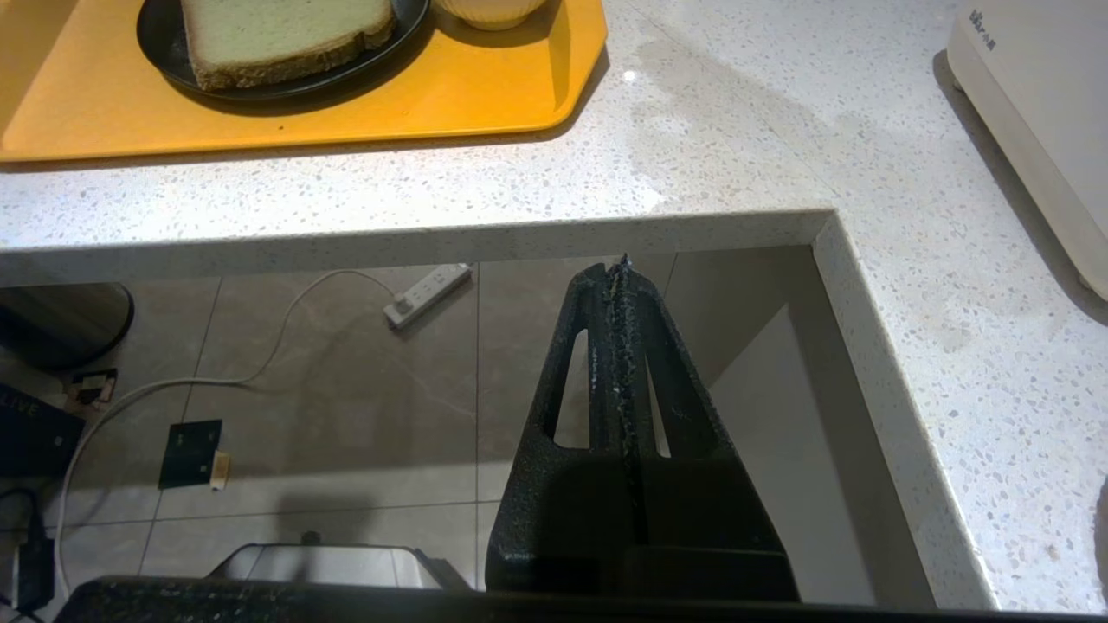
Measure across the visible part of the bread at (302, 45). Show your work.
Physical size ~ 11.7 cm
Edge pixels: (188, 45), (381, 45)
Size in pixels = 381 - 188 = 193 px
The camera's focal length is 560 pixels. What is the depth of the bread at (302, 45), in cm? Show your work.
Distance = focal length * physical size / size in pixels = 560 * 11.7 / 193 = 33.9 cm
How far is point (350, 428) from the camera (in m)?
1.123
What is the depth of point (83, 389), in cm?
116.0
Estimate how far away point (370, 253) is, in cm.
33.6
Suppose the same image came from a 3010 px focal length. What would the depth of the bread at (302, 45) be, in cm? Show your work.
Distance = focal length * physical size / size in pixels = 3010 * 11.7 / 193 = 182.5 cm
